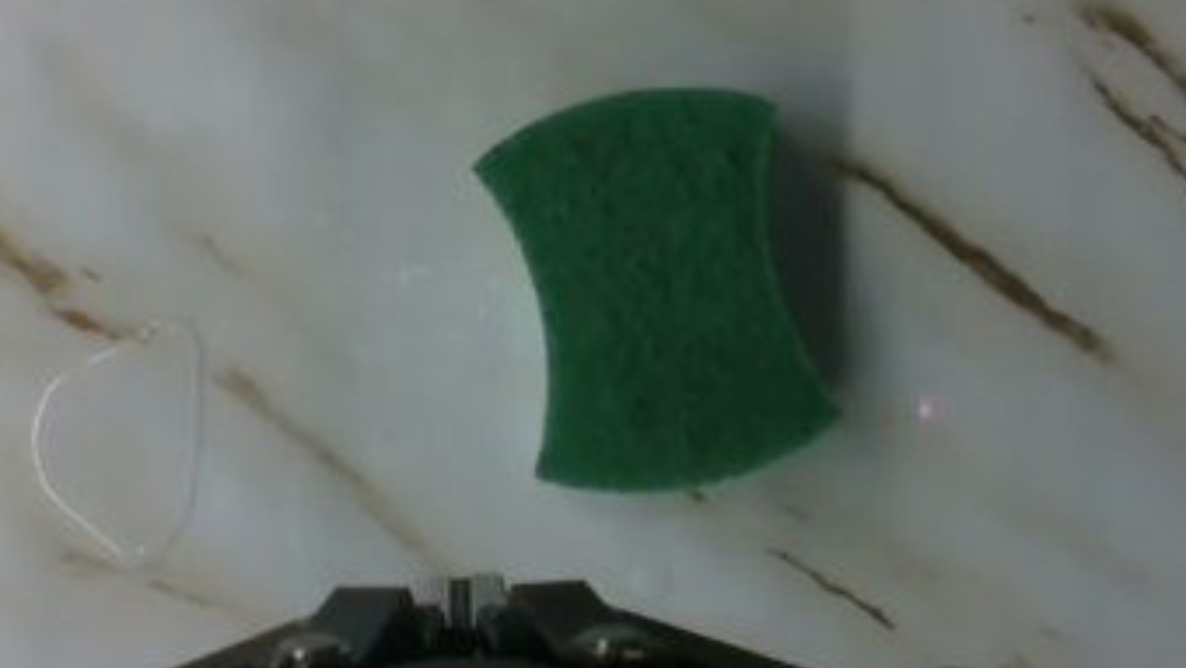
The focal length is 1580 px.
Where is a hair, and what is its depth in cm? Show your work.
Location: (120, 452)
Opposite edges: (109, 552), (125, 339)
Size in the image = √((125 − 109)² + (552 − 339)²) = 214 px
Real size ≈ 5.7 cm
Depth = focal length × real size / size in the image = 1580 × 5.7 / 214 = 42.1 cm
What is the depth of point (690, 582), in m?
0.42
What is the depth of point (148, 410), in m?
0.42
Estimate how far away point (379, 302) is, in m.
0.42
